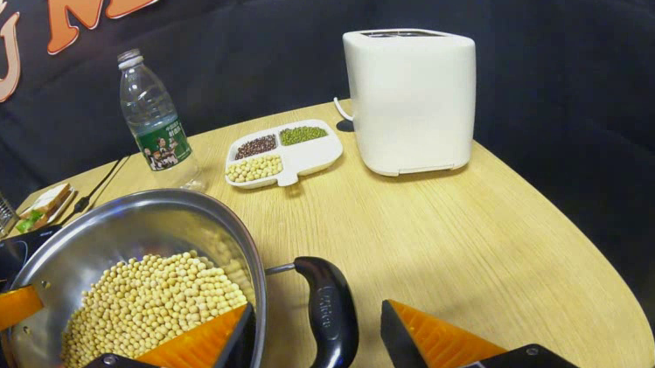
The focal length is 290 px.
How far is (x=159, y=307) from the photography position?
16.4 cm

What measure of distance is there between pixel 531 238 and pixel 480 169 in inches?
4.50

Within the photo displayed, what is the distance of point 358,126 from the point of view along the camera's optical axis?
11.86 inches

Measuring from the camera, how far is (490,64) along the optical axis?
0.535 metres

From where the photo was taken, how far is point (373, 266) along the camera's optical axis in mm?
198

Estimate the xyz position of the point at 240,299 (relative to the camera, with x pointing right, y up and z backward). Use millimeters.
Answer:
(-57, -88, -167)

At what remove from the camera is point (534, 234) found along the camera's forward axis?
188 millimetres

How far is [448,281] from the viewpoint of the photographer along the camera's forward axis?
17.4cm

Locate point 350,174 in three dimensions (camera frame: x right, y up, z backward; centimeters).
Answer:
(2.5, 1.2, -30.5)

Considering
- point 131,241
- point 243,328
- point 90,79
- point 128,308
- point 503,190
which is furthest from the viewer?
point 90,79

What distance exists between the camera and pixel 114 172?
434 millimetres

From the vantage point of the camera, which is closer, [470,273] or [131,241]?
[470,273]

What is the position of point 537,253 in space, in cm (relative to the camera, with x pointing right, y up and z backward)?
(17.1, -6.3, -17.2)

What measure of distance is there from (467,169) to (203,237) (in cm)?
27.1

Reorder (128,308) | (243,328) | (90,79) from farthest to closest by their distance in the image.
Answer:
(90,79) → (128,308) → (243,328)

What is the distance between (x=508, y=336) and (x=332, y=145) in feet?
0.948

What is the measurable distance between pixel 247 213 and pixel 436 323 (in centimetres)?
21.6

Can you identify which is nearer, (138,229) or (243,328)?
(243,328)

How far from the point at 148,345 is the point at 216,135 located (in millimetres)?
424

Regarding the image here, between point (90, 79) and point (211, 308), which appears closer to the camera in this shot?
point (211, 308)

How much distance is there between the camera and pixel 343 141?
0.373 meters

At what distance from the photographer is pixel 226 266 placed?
0.186 m

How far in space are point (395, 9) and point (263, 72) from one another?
33.2 centimetres
